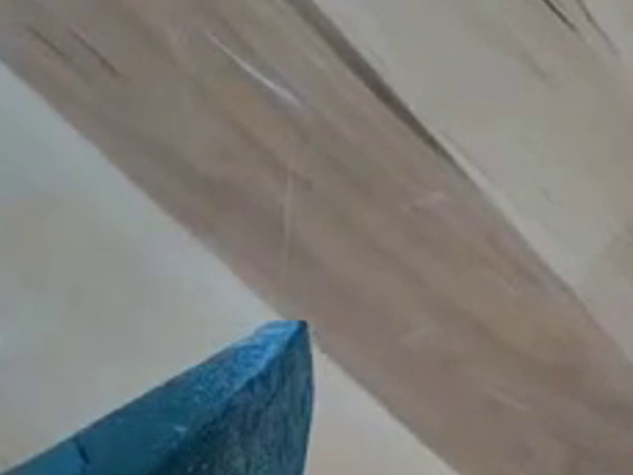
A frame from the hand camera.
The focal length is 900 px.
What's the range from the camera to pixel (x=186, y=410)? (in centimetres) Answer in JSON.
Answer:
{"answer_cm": 8.6}
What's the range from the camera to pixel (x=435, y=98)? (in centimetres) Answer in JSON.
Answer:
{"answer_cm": 17.4}
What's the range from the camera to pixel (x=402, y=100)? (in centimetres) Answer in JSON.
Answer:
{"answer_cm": 17.3}
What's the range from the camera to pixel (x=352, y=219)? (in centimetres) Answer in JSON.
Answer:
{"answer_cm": 17.4}
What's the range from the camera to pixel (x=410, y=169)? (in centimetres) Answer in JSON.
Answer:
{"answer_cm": 17.5}
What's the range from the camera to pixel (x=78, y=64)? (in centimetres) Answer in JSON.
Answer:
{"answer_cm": 15.8}
